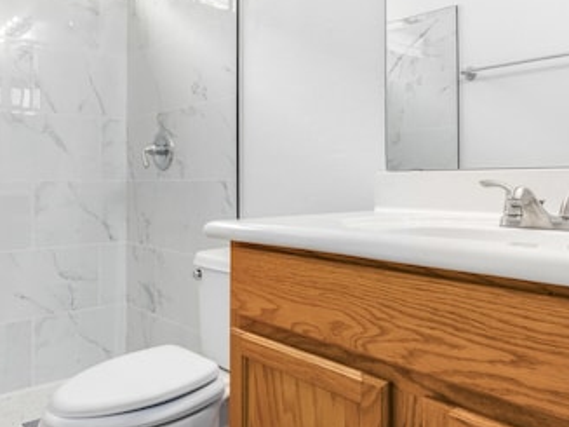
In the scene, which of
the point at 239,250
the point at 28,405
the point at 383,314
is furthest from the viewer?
the point at 28,405

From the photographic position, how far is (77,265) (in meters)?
2.33

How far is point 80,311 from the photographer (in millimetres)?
2350

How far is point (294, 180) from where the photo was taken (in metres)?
1.65

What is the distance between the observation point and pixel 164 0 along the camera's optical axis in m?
2.17

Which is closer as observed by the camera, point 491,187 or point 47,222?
point 491,187

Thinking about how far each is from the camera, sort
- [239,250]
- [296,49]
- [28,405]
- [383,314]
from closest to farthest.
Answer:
[383,314], [239,250], [296,49], [28,405]

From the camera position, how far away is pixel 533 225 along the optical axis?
100 cm

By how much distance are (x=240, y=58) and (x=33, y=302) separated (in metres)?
1.30

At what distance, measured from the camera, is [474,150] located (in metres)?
1.24

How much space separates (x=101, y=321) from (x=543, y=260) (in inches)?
85.3

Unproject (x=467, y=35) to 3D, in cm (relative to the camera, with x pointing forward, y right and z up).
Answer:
(126, 42, 41)

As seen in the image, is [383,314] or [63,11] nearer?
[383,314]

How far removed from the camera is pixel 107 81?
236 cm

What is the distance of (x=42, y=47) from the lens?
2154 mm

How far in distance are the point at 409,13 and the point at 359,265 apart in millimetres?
799

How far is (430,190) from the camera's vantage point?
1296 millimetres

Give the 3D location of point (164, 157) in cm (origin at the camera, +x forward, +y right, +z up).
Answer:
(215, -48, 22)

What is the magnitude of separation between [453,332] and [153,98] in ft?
6.01

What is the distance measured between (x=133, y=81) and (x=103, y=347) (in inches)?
46.6

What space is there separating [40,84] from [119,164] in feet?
1.55

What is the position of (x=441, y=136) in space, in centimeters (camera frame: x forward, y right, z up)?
(129, 36, 18)

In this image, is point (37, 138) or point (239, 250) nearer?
point (239, 250)
